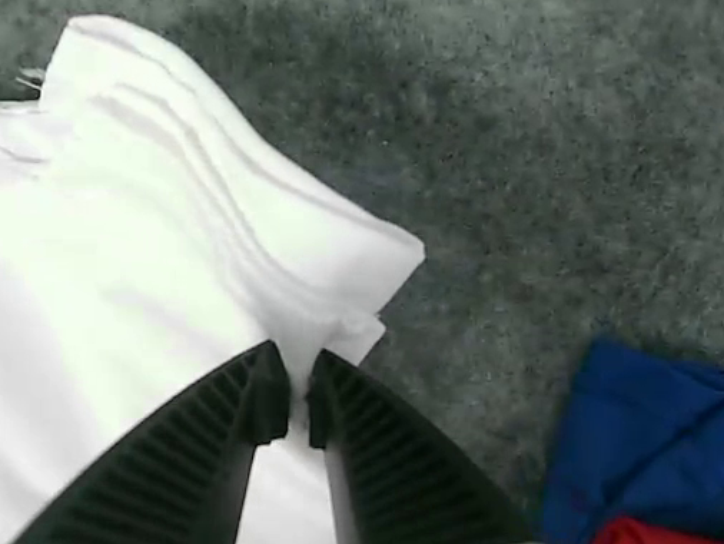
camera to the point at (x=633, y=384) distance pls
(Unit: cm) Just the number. 22.1
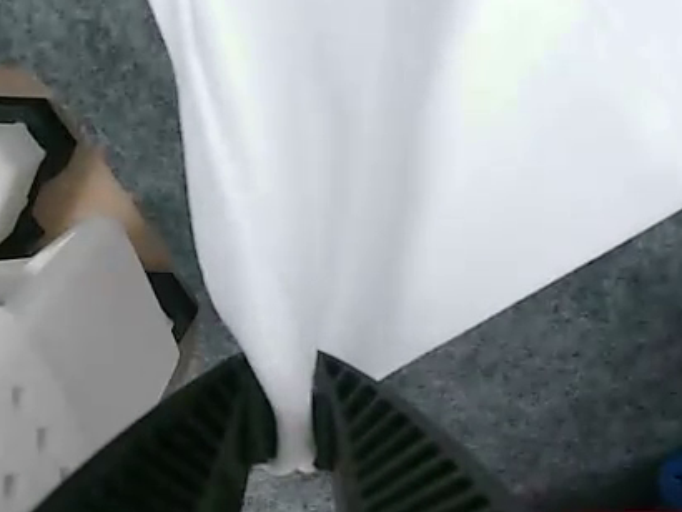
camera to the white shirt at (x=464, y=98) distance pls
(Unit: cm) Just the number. 15.8
